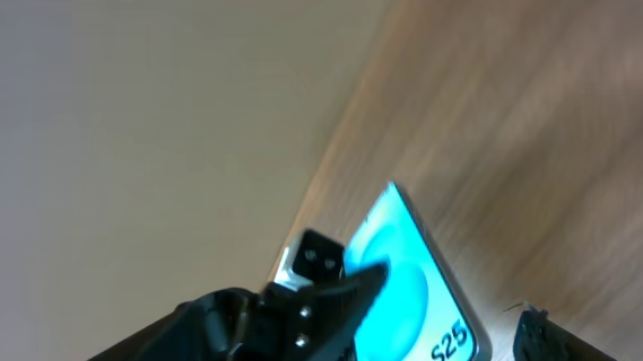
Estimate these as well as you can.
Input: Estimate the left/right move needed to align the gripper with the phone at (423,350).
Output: Right: 0.026 meters.
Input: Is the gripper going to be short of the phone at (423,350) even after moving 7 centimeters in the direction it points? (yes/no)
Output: No.
